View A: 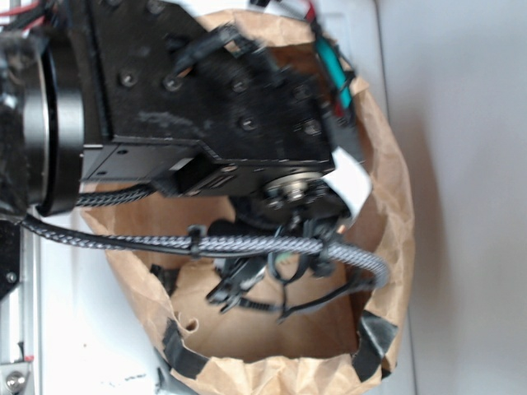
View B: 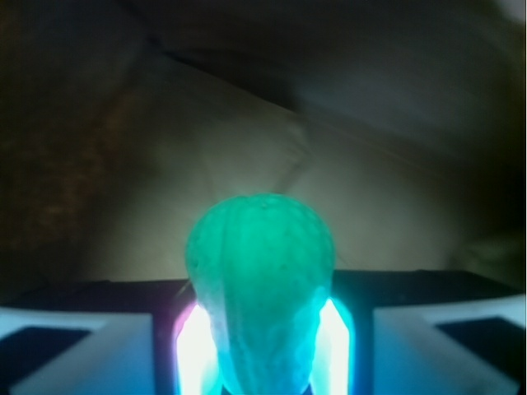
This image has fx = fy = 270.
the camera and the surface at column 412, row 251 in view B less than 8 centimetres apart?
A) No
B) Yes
A
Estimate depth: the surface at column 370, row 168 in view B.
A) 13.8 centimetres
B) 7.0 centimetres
A
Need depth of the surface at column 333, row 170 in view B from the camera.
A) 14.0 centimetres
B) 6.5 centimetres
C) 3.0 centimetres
A
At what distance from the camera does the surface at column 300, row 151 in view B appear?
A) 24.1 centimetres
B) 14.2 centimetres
B
